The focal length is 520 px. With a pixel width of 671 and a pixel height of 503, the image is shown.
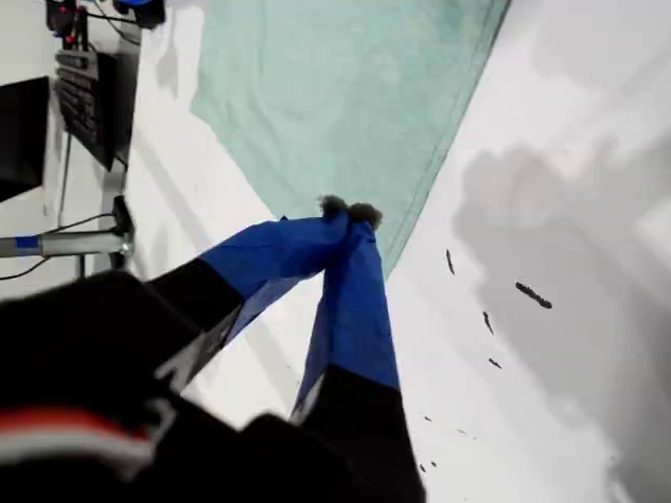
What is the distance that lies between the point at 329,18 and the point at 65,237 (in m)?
0.485

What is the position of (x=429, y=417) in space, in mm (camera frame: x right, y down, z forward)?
(47, 83, 259)

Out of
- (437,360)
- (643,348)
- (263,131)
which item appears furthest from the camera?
(263,131)

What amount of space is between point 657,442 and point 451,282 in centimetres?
9.8

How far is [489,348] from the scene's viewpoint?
0.228 metres

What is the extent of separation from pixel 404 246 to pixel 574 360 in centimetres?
9.6

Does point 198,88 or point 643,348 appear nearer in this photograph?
point 643,348

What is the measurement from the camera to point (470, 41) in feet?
0.730

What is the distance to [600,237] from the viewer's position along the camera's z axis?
186 millimetres

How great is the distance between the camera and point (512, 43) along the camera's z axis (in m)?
0.206

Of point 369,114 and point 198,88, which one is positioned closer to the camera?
point 369,114

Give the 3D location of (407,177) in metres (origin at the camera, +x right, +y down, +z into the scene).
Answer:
(0.036, -0.037, 0.258)

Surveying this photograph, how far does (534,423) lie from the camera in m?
0.215

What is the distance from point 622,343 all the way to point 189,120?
0.391 meters

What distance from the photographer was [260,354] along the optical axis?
1.290ft

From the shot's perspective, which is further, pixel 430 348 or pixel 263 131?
pixel 263 131

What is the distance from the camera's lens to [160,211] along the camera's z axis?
53.8 centimetres

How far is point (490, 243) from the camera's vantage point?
22.3 cm

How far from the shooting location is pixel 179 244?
50.3cm

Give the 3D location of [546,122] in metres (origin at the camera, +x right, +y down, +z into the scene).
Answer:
(0.080, -0.049, 0.198)

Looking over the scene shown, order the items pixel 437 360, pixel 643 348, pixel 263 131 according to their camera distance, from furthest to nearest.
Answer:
pixel 263 131
pixel 437 360
pixel 643 348

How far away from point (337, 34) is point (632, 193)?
0.180 metres

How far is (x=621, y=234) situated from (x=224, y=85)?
31.4 centimetres
